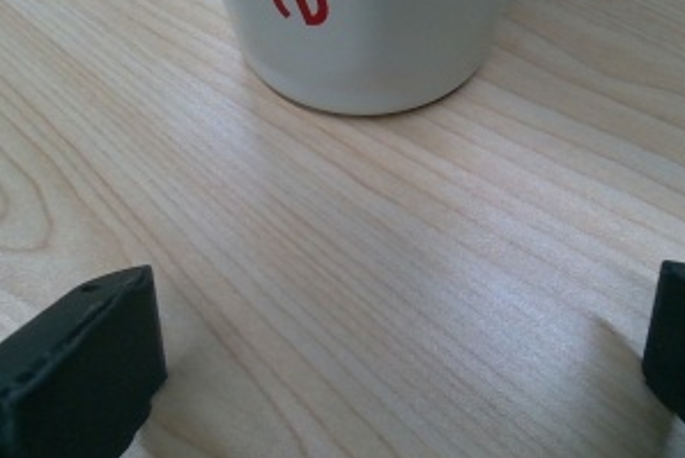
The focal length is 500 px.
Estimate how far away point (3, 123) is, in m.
0.119
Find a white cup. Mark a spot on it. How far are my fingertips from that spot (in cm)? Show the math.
Where the fingertips would meet: at (399, 272), depth ≈ 11.2 cm
White cup: at (366, 37), depth ≈ 9.7 cm
Forward = object depth − fingertip depth = 9.7 − 11.2 = -1.5 cm
Right of the fingertips ≈ -0.8 cm
Down from the fingertips ≈ -4.7 cm
Straight-line distance = √(forward² + right² + down²) = √((-1.5)² + (-0.8)² + (-4.7)²) = 5.0 cm
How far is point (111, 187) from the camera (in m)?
0.111
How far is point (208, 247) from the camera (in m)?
0.105
